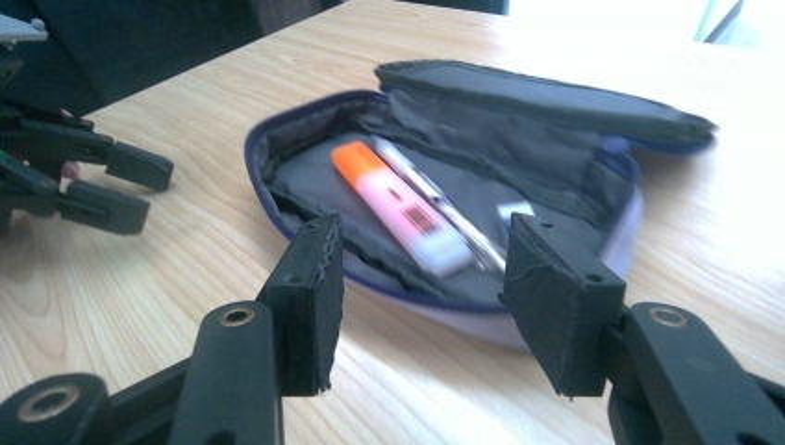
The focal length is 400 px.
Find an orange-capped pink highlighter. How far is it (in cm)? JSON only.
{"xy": [421, 228], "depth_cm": 19.9}
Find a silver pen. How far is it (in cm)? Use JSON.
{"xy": [489, 253], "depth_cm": 20.1}
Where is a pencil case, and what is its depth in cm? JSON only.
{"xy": [519, 139], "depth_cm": 24.1}
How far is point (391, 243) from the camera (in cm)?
21.1
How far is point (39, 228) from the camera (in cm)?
28.2
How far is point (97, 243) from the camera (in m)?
0.26
